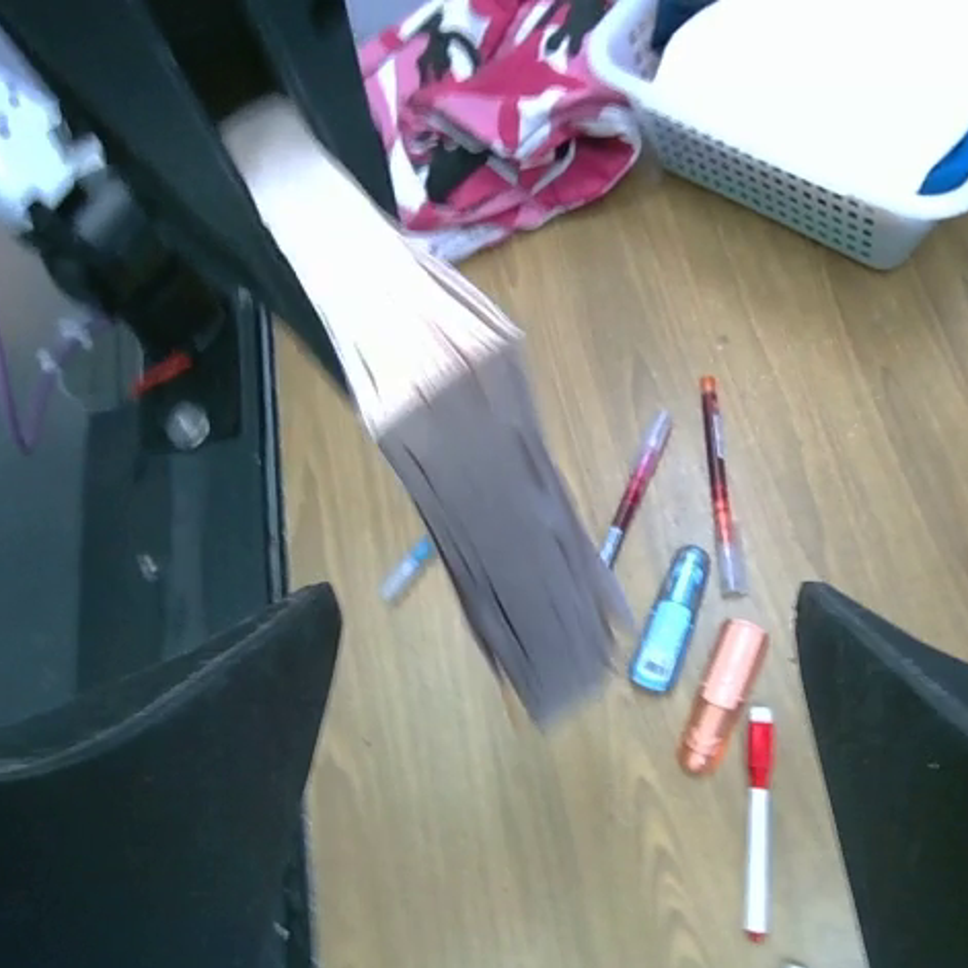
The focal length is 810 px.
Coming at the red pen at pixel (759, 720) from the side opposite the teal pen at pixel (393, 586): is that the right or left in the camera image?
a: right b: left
a
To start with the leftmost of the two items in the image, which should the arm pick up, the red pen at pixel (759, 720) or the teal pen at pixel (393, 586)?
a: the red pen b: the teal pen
b
